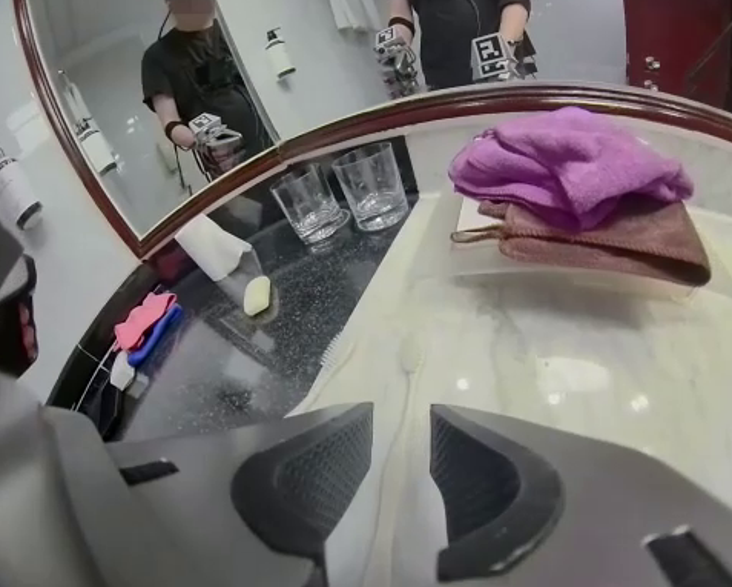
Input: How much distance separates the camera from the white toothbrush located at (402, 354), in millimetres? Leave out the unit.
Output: 169
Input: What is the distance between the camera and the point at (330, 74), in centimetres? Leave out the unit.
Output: 75.6
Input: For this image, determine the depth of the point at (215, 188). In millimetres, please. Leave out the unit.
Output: 384
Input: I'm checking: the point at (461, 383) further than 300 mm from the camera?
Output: No.
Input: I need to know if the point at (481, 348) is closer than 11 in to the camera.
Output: Yes.
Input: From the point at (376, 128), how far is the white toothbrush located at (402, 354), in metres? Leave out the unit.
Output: 0.284
